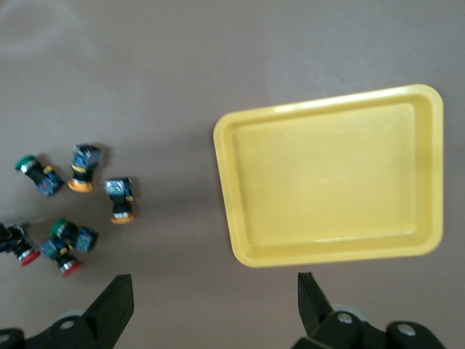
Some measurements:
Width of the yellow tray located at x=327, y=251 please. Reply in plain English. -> Roughly 333 mm.
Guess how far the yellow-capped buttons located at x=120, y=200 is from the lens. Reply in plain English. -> 495 mm, roughly.
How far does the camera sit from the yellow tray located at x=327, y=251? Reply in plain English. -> 470 mm.
